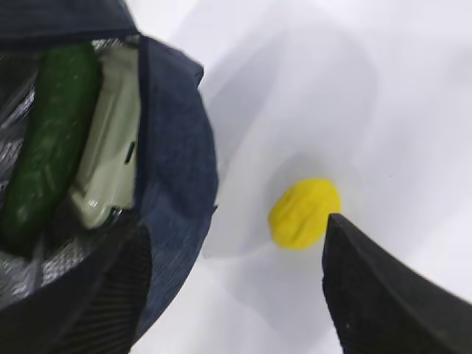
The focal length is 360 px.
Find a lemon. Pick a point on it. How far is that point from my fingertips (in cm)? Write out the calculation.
Where the fingertips would meet: pixel (234, 239), depth ≈ 12.1 cm
Lemon: pixel (304, 214), depth ≈ 33.4 cm
Ahead = object depth − fingertip depth = 33.4 − 12.1 = 21.3 cm
Right of the fingertips ≈ 6.3 cm
Down from the fingertips ≈ 2.1 cm
Distance = √(ahead² + right² + down²) = √(21.3² + 6.3² + 2.1²) = 22.3 cm
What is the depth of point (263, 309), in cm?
33.6
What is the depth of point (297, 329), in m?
0.32
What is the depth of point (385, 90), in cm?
32.8
